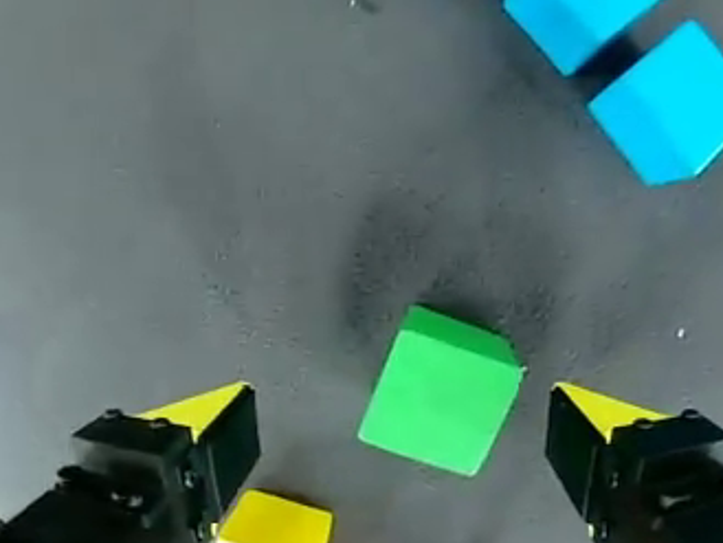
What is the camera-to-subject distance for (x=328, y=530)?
0.141 meters

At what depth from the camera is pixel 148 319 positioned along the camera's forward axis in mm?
143

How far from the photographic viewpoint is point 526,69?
4.53 inches

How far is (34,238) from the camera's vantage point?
0.151m

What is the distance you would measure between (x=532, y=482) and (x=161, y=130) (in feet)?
0.528

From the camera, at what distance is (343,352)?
132mm

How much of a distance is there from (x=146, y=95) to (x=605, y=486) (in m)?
0.165

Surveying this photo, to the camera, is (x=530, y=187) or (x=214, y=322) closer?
(x=530, y=187)

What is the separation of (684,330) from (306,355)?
11.4 centimetres

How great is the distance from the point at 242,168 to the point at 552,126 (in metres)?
0.090

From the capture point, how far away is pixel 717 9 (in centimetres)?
10.0

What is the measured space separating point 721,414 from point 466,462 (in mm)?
94

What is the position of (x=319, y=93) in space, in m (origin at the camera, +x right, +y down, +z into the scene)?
(-0.013, -0.050, 0.126)

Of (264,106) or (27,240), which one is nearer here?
(264,106)

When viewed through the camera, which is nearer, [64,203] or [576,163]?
[576,163]

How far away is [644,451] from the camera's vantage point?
6.1 centimetres

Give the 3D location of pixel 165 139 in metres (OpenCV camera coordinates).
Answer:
(-0.064, -0.040, 0.136)

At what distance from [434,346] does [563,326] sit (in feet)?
0.153

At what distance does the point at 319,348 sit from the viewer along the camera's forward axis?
5.25 inches

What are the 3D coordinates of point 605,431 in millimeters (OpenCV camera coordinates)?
(43, 30, 72)

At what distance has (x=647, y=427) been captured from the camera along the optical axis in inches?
2.68
